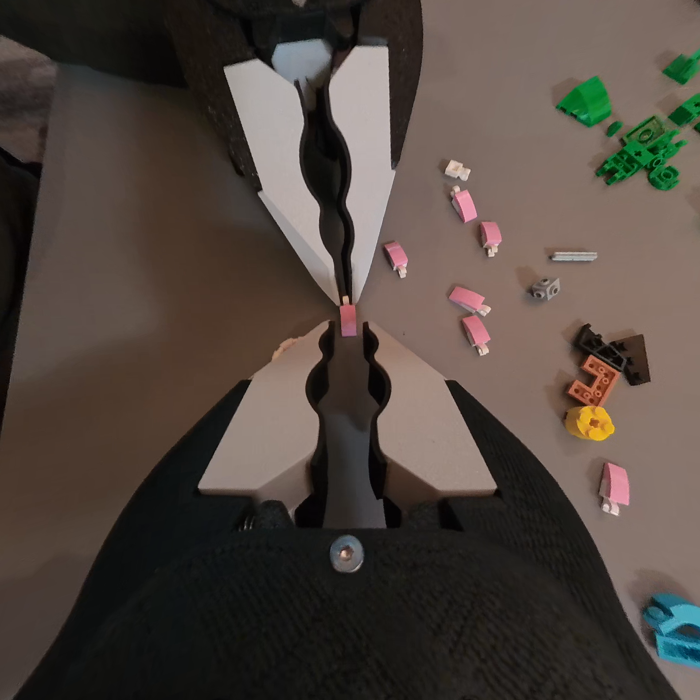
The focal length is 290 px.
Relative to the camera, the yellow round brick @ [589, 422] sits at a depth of fourteen centimetres.
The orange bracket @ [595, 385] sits fifteen centimetres from the camera.
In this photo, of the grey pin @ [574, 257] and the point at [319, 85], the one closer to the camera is the point at [319, 85].
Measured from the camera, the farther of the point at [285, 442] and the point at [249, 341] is the point at [249, 341].
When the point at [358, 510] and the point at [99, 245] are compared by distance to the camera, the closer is the point at [358, 510].
